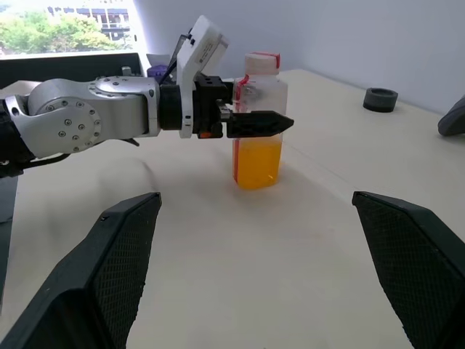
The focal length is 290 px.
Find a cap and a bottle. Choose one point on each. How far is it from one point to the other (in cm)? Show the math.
Cap: at (260, 63), depth ≈ 28.4 cm
Bottle: at (260, 91), depth ≈ 29.4 cm
Gap across the image ≈ 2.5 cm
Depth gap = 29.4 - 28.4 = 1.0 cm
Straight-line distance = √(gap across the image² + depth gap²) = √(2.5² + 1.0²) = 2.7 cm
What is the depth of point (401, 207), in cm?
7.8
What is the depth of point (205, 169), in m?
0.41
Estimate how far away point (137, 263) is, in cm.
7.8
